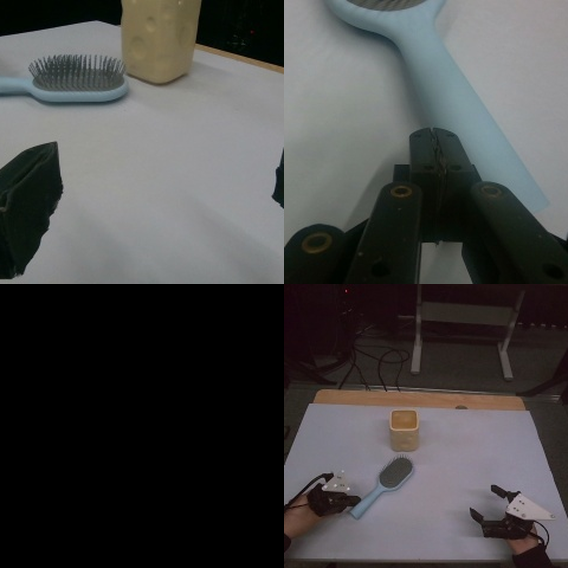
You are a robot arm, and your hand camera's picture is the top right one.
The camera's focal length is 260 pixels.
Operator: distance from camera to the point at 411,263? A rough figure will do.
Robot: ~5 centimeters
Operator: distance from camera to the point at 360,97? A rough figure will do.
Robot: ~13 centimeters
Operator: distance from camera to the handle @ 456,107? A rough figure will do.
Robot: ~10 centimeters
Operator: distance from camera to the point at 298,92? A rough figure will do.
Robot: ~13 centimeters
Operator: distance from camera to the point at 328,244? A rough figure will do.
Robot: ~5 centimeters
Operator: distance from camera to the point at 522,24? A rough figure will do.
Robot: ~15 centimeters
